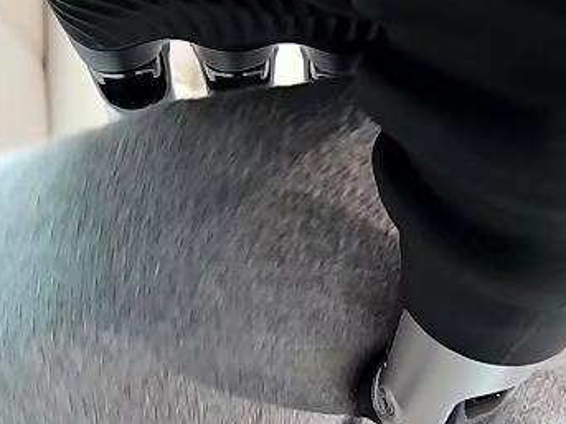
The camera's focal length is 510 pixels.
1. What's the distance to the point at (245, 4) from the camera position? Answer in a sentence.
Along the camera's viewing axis, the point at (245, 4) is 3.4 inches out.
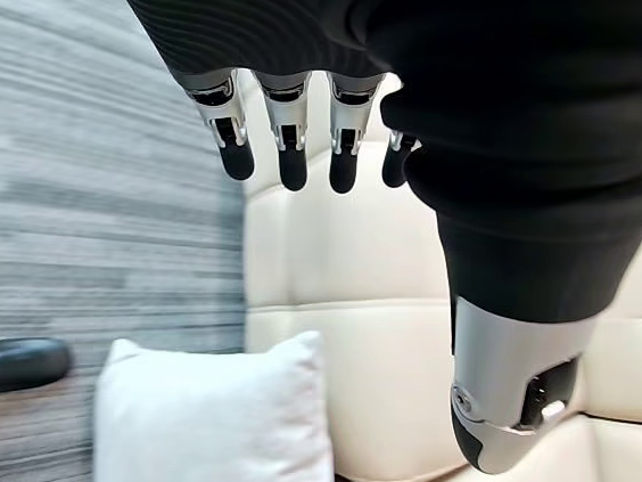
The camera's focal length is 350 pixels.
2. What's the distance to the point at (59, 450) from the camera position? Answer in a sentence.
Along the camera's viewing axis, the point at (59, 450) is 18.8 inches out.
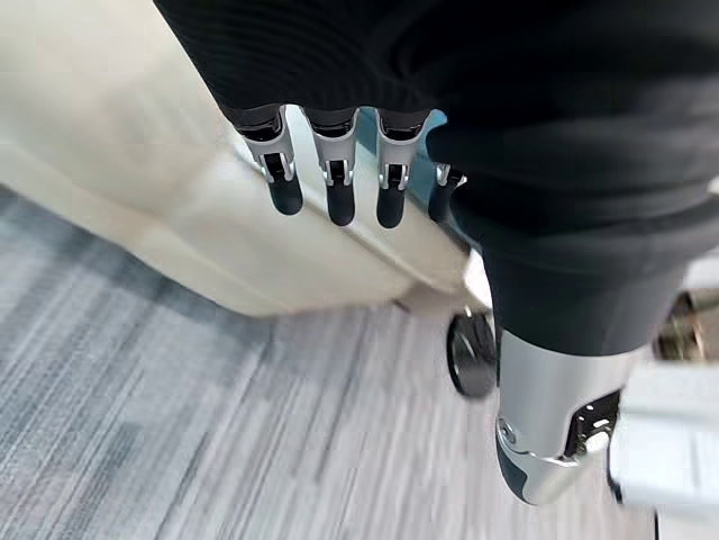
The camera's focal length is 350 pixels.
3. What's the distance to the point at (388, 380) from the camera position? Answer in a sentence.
Along the camera's viewing axis, the point at (388, 380) is 37.0 inches out.
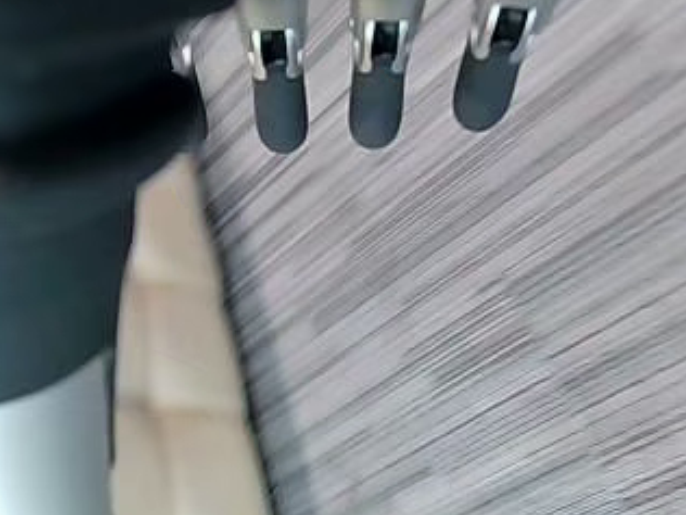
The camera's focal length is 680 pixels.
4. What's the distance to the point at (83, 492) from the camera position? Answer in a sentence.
Along the camera's viewing axis, the point at (83, 492) is 2.9 inches out.
